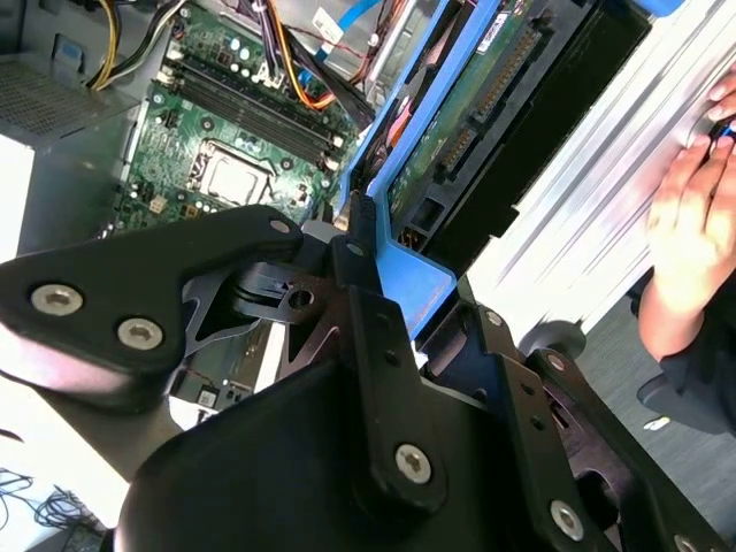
Prompt: Tell me which of the spot at (711, 416) and the spot at (321, 36) sits nearer to the lens. Answer in a sentence.
Response: The spot at (321, 36) is the nearer one.

Prompt: Tell me which of the spot at (705, 174) and the spot at (485, 485) sits nearer to the lens. Answer in a sentence.
Response: The spot at (485, 485) is the nearer one.

Prompt: Tell me which of the spot at (128, 48) and the spot at (615, 221) sits nearer to the lens. Answer in a sentence.
Response: The spot at (128, 48) is the nearer one.

Prompt: Estimate the camera's range to the spot at (220, 156). Roughly is fine. Answer in a sentence.
Response: It's about 402 mm away.

